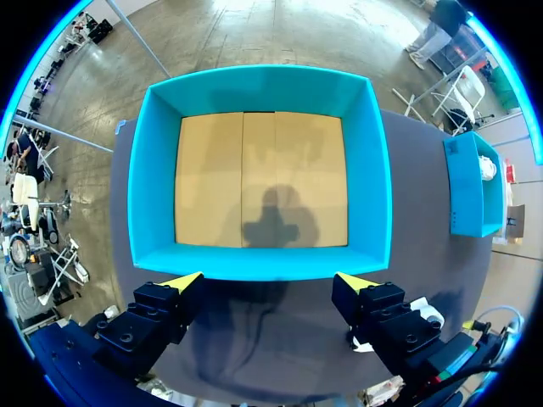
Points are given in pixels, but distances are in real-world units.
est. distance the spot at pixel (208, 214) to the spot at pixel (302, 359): 444 millimetres
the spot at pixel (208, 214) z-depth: 339 millimetres
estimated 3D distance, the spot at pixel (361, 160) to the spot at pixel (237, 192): 235 millimetres
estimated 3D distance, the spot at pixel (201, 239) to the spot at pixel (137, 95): 1855 millimetres
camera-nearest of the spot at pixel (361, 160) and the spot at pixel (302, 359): the spot at pixel (361, 160)
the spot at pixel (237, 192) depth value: 340 millimetres
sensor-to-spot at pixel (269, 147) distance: 340 millimetres
